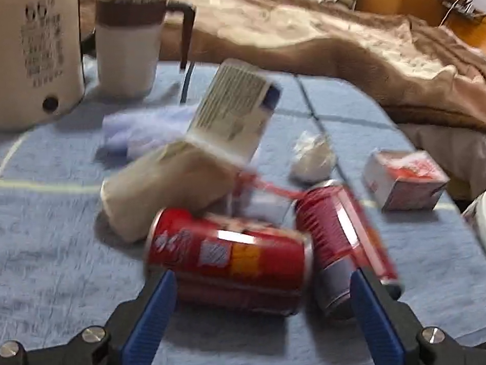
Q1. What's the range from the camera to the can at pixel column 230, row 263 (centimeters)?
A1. 15.3 cm

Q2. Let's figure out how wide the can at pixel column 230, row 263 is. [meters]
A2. 0.048 m

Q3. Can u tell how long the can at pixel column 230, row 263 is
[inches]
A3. 3.4 in

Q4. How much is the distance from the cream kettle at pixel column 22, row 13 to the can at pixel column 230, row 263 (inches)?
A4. 11.8 in

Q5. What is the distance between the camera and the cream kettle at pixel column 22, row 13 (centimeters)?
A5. 20.1 cm

